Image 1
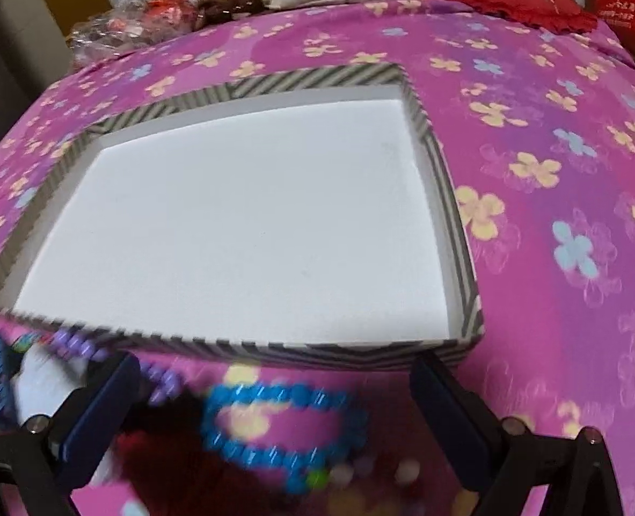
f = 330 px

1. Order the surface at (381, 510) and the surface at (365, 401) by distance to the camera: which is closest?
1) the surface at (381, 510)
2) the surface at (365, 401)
1)
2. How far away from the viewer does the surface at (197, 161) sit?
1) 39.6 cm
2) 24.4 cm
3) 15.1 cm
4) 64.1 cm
2)
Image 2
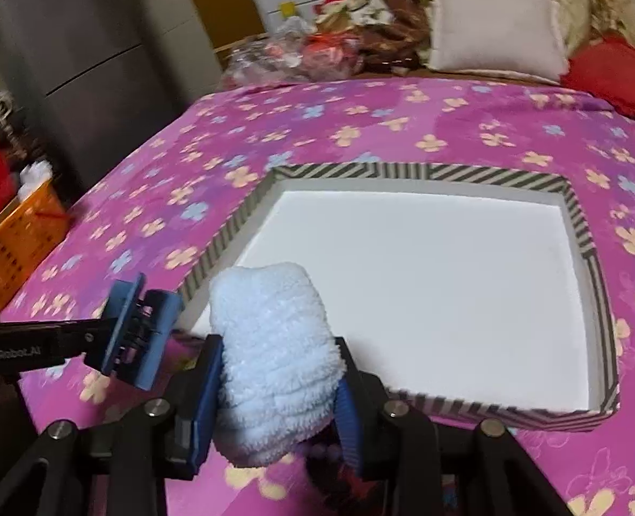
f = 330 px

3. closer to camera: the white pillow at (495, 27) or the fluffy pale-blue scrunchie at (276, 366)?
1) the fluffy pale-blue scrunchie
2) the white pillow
1)
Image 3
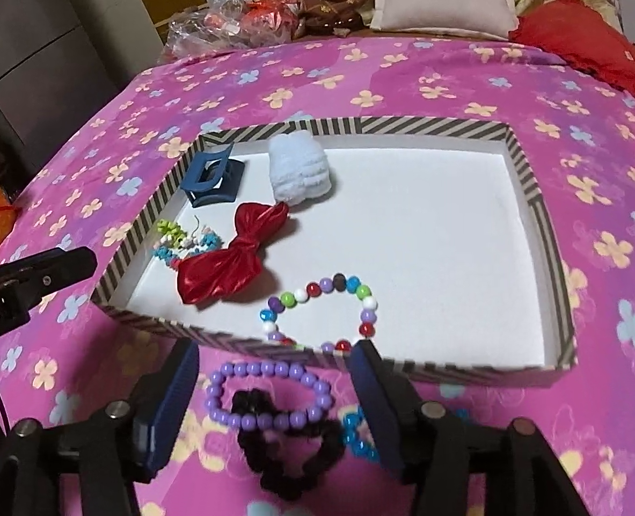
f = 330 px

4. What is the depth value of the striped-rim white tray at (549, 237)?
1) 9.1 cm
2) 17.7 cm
2)
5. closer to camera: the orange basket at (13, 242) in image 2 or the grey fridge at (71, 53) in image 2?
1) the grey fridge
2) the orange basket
2)
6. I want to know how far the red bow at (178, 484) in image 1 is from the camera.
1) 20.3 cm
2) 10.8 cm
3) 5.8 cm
2)
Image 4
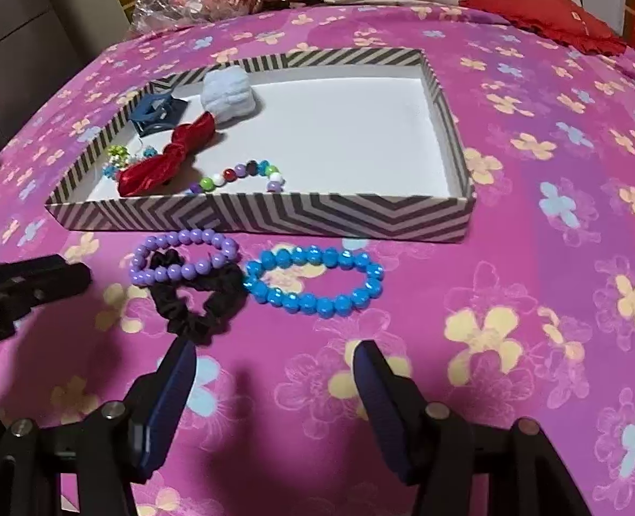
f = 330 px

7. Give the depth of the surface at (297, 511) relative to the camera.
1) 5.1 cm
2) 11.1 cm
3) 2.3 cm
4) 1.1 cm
2)
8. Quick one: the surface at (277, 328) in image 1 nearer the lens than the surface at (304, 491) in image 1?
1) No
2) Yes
1)
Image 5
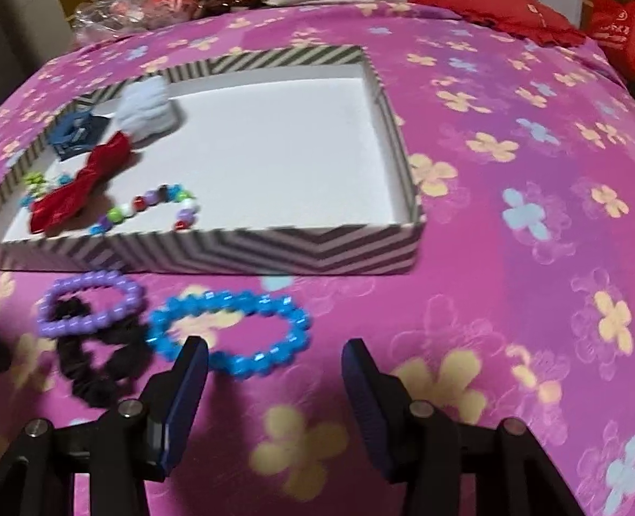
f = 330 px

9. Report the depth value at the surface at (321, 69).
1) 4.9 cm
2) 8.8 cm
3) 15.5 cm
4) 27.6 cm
4)
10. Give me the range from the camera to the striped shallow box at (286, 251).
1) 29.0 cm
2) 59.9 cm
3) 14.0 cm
3)
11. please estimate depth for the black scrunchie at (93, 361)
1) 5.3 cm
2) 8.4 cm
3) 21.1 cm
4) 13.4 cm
4)
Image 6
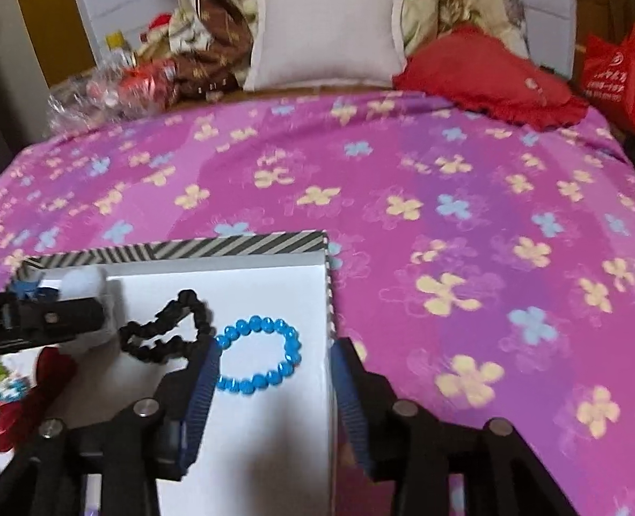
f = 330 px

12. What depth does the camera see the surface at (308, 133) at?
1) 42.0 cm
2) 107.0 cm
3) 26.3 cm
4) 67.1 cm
1)
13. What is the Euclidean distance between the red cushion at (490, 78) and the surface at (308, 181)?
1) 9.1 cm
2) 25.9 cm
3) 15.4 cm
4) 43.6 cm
4)
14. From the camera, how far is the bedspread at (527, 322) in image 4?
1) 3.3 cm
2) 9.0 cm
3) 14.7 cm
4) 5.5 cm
3)
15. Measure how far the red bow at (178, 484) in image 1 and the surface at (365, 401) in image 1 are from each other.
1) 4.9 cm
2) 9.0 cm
2)
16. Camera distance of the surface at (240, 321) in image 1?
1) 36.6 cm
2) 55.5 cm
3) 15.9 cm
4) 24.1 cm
3)
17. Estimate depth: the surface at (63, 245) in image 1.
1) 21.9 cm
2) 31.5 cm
1)
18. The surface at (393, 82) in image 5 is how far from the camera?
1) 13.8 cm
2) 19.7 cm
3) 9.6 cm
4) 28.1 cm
4)
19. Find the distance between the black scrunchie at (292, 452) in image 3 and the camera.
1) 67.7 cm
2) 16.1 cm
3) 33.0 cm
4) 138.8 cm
2)
